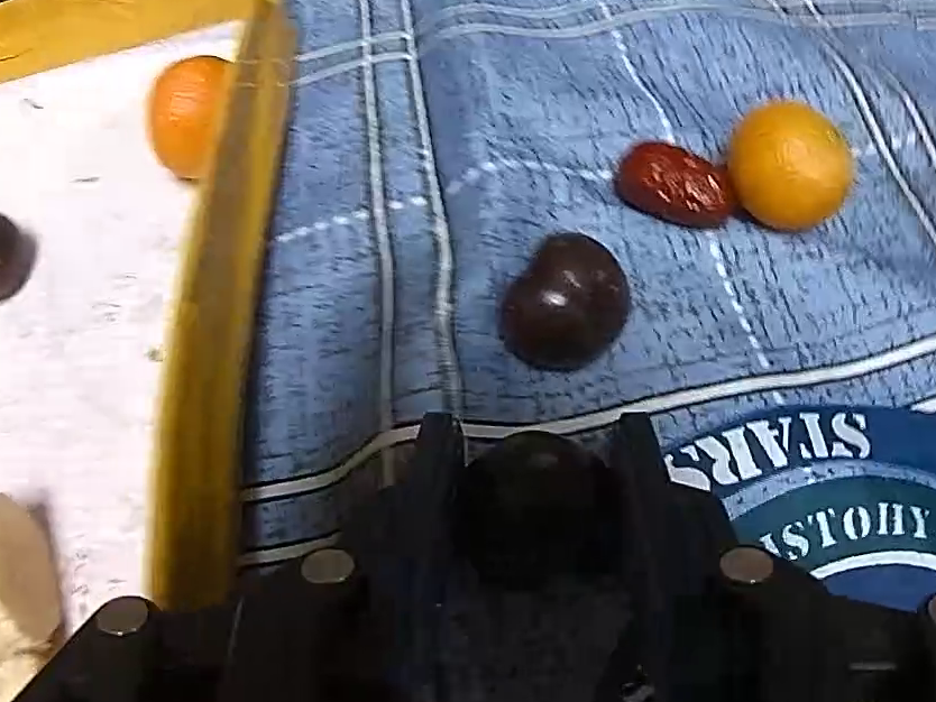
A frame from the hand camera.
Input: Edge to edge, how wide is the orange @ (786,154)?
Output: 32 mm.
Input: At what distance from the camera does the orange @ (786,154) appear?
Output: 159 mm.
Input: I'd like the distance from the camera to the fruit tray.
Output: 144 mm.
